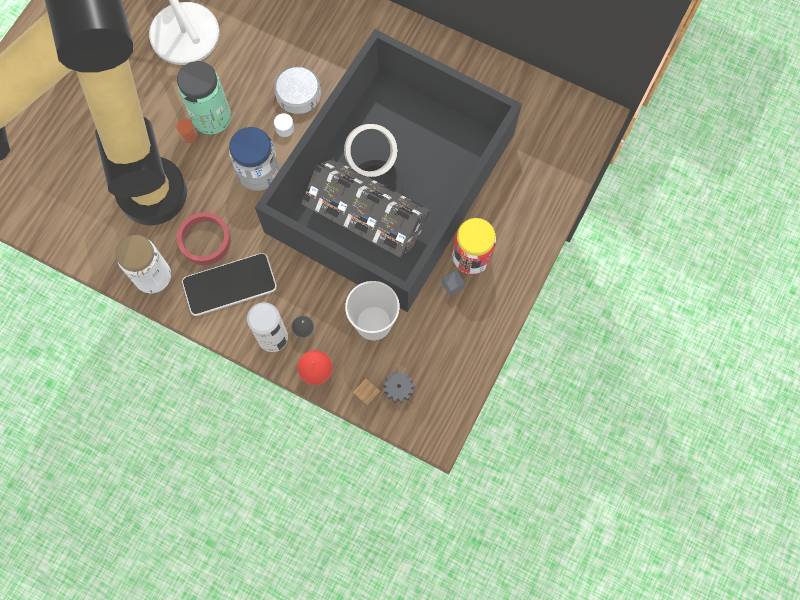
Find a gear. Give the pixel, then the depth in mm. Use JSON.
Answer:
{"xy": [400, 391], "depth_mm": 1622}

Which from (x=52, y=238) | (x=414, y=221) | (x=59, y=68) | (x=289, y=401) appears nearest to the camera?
(x=59, y=68)

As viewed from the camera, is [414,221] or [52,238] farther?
[52,238]

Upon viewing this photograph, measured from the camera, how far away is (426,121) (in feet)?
5.862

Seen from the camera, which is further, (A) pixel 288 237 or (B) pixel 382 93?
(B) pixel 382 93

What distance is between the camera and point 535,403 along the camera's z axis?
2.364m

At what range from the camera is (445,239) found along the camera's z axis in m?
1.653

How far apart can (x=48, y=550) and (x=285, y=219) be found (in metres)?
1.172

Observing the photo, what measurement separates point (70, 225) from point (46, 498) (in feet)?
2.862

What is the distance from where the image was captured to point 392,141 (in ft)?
5.531

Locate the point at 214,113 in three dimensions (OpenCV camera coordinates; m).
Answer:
(-0.333, -0.335, 1.709)

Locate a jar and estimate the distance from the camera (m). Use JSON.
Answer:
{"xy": [203, 97], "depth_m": 1.651}

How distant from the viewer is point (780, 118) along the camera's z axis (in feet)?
8.510

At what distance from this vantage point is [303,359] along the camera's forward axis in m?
1.607

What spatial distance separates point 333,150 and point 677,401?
44.93 inches

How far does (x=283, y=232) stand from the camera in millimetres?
1653

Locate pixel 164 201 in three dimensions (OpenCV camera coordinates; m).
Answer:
(-0.422, -0.176, 1.704)

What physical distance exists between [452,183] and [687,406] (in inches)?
39.11

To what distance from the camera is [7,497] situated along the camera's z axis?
2.293 meters
